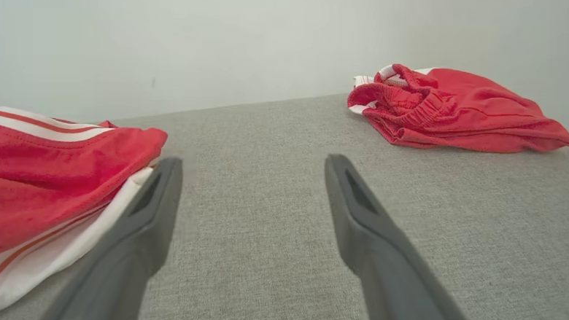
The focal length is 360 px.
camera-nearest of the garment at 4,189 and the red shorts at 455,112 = The garment.
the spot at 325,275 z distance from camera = 22 centimetres.
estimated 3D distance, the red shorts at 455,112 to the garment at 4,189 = 33 centimetres.
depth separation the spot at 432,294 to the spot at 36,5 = 46 centimetres.
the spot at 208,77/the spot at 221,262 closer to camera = The spot at 221,262.
